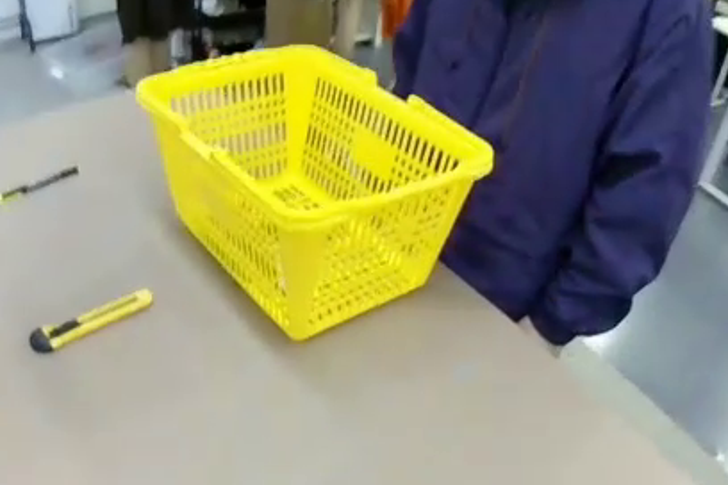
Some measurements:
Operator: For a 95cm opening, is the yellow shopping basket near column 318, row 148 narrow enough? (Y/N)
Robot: Y
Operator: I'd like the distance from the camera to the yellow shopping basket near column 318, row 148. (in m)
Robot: Somewhere near 0.844m.
